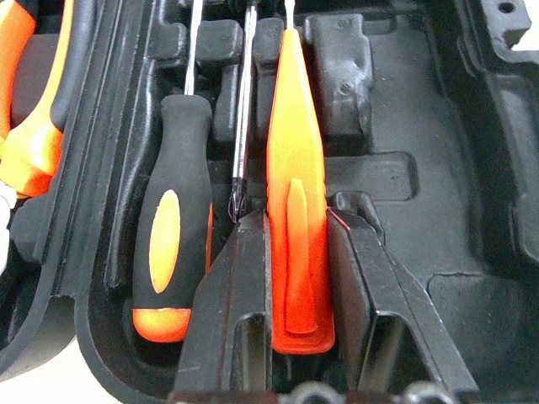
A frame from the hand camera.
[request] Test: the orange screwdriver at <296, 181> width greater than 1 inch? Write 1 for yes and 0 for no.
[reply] 0
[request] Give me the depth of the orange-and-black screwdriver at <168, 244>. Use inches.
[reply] about 3.7 inches
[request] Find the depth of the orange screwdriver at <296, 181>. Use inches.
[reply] about 3.4 inches
